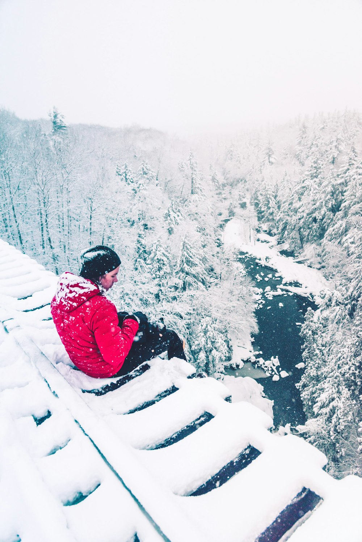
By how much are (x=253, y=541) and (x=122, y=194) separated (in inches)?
922

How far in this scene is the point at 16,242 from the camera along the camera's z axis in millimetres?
19406

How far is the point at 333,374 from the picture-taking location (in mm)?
11602

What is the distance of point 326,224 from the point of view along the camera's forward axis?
27594 mm

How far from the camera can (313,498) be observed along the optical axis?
1.31m

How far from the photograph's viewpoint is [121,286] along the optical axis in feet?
48.3

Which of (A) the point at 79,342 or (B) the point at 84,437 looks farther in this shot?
(A) the point at 79,342

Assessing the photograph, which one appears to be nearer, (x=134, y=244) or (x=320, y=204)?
(x=134, y=244)

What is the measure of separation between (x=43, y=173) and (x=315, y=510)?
23028 mm

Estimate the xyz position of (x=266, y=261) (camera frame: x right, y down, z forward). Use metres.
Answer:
(10.80, -1.25, 29.69)

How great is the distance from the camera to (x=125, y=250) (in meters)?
19.2

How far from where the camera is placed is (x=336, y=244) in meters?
24.5

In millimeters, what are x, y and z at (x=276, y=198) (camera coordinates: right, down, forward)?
(16115, -12155, 39781)

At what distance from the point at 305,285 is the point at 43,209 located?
25006 mm

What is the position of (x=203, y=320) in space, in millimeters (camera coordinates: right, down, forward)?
(1464, 3225, 15539)

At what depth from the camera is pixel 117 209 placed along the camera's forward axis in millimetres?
20125

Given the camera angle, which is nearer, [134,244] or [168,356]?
[168,356]

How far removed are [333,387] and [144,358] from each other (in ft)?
40.9

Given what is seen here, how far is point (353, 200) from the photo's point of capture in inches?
920

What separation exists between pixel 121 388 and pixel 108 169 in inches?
1169

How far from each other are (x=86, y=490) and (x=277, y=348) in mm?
19159

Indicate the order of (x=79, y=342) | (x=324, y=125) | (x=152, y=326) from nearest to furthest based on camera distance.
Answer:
(x=79, y=342) → (x=152, y=326) → (x=324, y=125)

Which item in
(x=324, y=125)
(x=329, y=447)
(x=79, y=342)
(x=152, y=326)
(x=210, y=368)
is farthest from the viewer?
(x=324, y=125)
